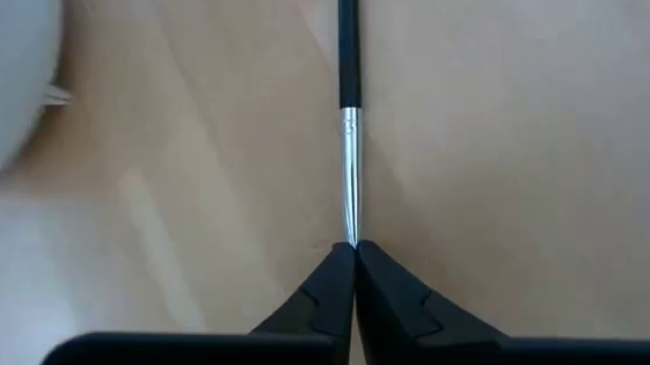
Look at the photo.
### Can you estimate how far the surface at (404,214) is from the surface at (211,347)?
3.4in

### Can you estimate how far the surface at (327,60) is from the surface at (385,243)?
2.4in

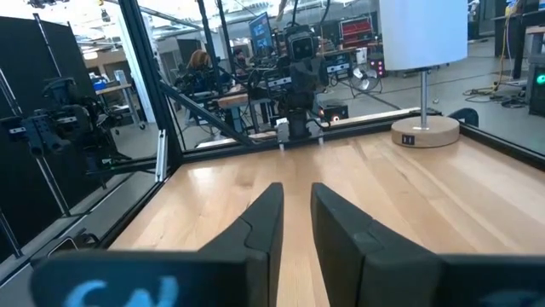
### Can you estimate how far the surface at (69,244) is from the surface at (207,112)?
13.3in

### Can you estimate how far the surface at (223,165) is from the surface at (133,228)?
8.0in

